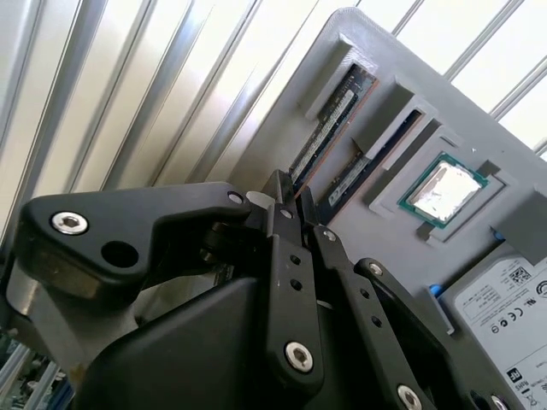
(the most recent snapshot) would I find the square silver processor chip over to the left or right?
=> Right
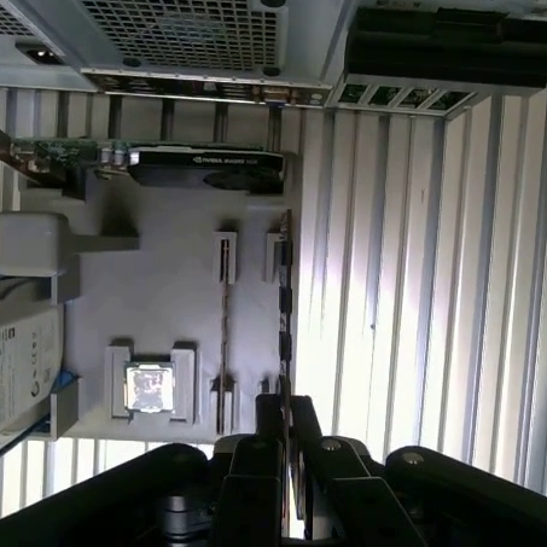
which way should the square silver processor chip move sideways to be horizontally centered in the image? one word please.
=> Right
